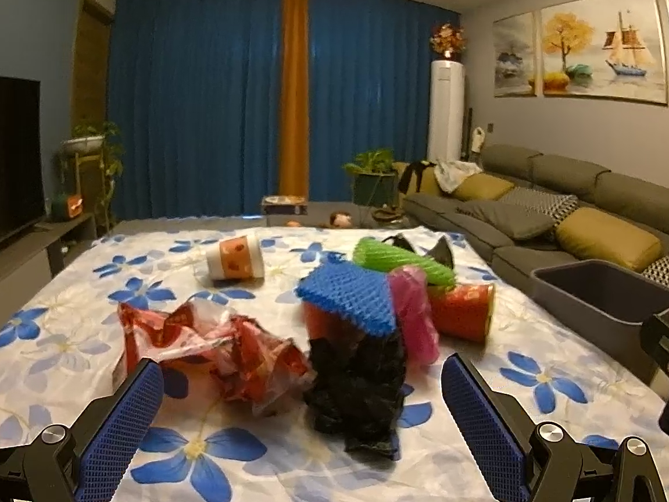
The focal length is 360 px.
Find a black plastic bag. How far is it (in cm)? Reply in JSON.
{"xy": [358, 393], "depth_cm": 26.0}
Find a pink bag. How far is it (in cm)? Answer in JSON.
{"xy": [415, 317], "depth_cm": 32.1}
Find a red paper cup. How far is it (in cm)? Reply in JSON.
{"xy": [467, 310], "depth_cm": 36.2}
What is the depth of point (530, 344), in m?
0.370
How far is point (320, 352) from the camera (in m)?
0.306
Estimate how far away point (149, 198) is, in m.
3.210
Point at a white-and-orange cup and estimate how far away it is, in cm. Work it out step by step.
Location: (234, 256)
Edges: (207, 260), (261, 256)
Apparent span = √((261 - 207)² + (260 - 256)²) = 54 px
Physical span ≈ 7.9 cm
Distance = focal length × physical span / apparent span = 360 × 7.9 / 54 = 52.7 cm
